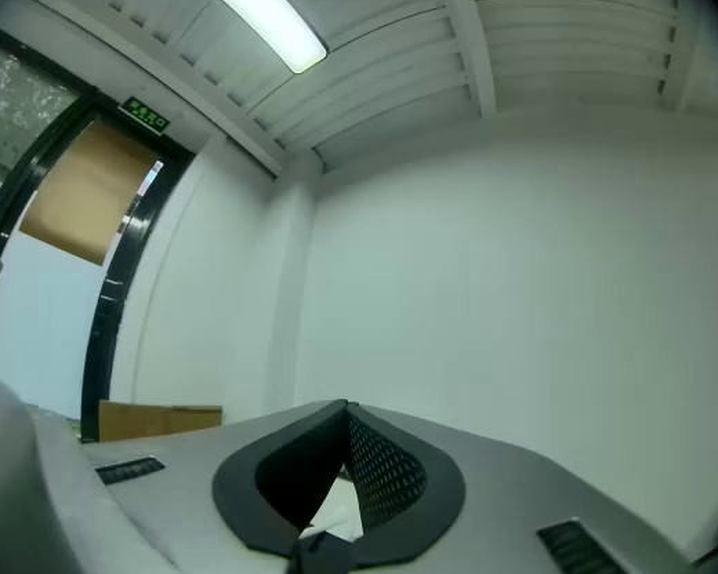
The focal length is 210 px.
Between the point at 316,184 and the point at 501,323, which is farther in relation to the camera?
the point at 316,184

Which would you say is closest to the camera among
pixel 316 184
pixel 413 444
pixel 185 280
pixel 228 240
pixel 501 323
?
pixel 413 444

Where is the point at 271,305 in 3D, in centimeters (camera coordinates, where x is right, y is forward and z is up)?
(-55.0, 124.1, -11.6)

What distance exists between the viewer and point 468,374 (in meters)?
0.799

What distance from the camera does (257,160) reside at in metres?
1.901

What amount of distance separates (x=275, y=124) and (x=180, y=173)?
3.667 ft

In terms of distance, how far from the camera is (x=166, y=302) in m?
1.023

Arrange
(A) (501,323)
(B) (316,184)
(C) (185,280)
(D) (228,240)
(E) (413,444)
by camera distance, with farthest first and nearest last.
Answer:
(B) (316,184)
(D) (228,240)
(C) (185,280)
(A) (501,323)
(E) (413,444)

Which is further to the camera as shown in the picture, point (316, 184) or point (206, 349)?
point (316, 184)

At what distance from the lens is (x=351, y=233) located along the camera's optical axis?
1.420 m

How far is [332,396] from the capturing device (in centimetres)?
105.7

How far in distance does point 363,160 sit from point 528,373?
189.1 cm

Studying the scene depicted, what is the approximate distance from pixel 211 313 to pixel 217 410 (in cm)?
65.1

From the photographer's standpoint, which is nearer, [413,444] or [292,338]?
[413,444]

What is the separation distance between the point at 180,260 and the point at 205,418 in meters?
1.051

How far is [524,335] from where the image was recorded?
73.9 centimetres

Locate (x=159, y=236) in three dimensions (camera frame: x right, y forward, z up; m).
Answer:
(-1.339, 1.052, 0.353)

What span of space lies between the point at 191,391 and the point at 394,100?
9.099ft

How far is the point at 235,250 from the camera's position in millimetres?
1522

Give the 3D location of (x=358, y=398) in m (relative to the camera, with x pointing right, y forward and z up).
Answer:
(0.001, 0.991, -0.569)

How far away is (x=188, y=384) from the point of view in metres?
1.003

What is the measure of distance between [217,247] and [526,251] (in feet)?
6.409

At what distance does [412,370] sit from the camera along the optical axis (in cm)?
92.2
